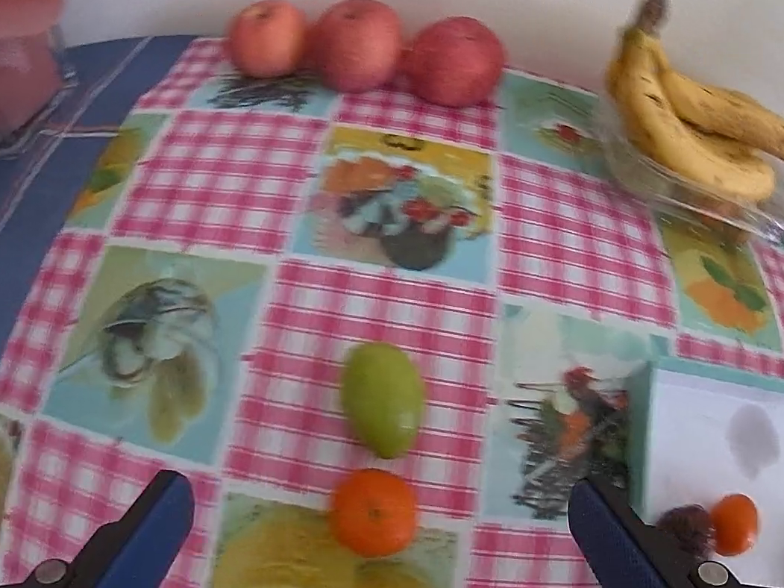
Please compute the straight-line distance between the orange tangerine near <374, 513> and the green oval fruit near <383, 399>. No need to be exact. Say it as you would aloud.
Two inches

Determine whether the orange tangerine near <374, 513> is narrower than 3 inches. True or false?
True

